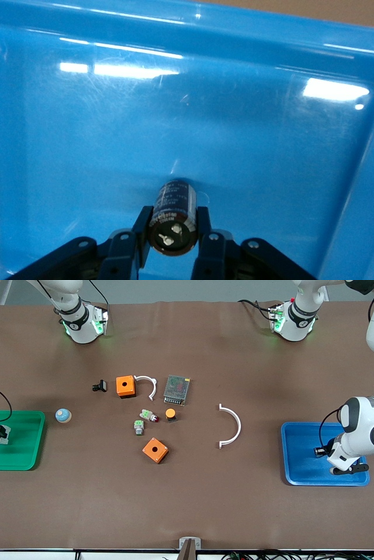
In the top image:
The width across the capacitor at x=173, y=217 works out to 2.6 cm.
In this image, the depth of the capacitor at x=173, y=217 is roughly 12.8 cm.
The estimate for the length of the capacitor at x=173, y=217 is 5.2 cm.
